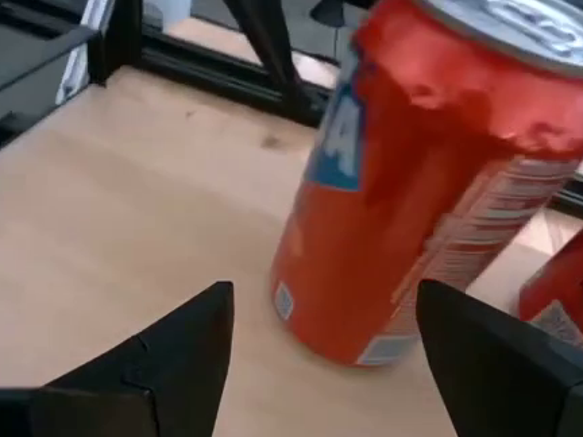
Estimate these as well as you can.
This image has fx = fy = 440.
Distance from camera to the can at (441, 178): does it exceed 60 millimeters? Yes.
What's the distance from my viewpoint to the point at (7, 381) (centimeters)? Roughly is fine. 13 centimeters.
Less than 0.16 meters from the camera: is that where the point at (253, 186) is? No.
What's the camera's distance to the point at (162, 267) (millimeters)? 175 millimeters.
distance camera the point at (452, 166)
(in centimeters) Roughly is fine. 10 centimeters.
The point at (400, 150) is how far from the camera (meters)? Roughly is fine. 0.10 meters.
